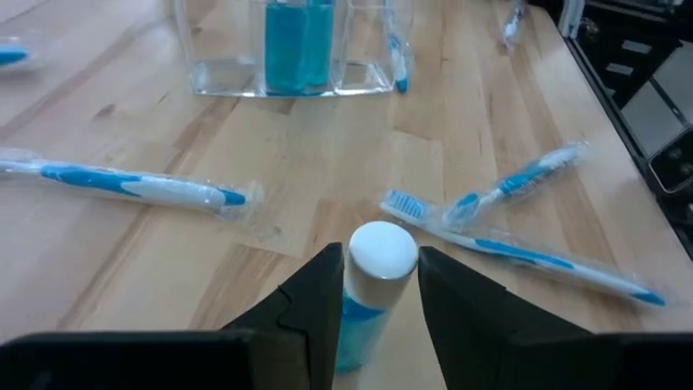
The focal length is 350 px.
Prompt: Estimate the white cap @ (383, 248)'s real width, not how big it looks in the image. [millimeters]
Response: My estimate is 20 millimeters.

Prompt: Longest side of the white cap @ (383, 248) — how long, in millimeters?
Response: Around 28 millimeters, longest side.

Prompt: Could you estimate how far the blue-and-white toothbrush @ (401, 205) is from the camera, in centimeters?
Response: It's about 23.0 centimeters away.

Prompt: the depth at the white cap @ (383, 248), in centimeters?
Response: Approximately 11.0 centimeters.

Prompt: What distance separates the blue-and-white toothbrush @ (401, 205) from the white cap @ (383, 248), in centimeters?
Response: 12.3 centimeters

